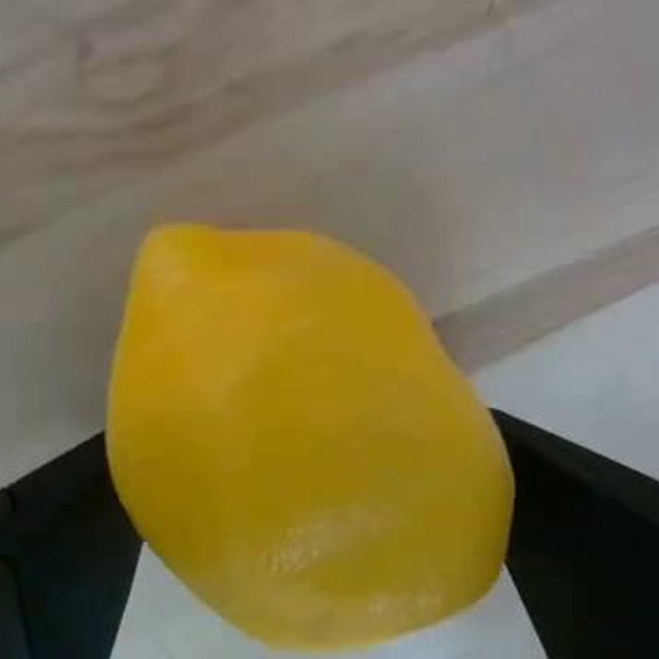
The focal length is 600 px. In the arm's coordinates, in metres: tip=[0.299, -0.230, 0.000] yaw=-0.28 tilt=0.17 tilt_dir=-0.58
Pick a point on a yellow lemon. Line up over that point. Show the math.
Yellow lemon: pixel (310, 454)
Going straight down, the gripper lands at: (311, 438)
Offset right in the image ≈ -0.008 m
Offset up in the image ≈ 0.017 m (as if seen from straight overhead; perspective puts the point's pixel below the landing spot)
Image right, in the arm's axes = (cos(yaw), sin(yaw)) = (cos(-0.28), sin(-0.28)) = (0.961, -0.276)
Image up, in the arm's axes = (-sin(yaw), cos(yaw)) = (0.276, 0.961)
Move = offset right × image right + offset up × image up = -0.008 × (0.961, -0.276) + 0.017 × (0.276, 0.961) = (-0.003, 0.019) m
New position = tip + move = (0.299, -0.230) + (-0.003, 0.019) = (0.296, -0.211) m
Distance to move = √((-0.003)² + 0.019²) = 0.019 m
Lined up to begin with (within 0.02 m)? 0.019 < 0.02, so yes
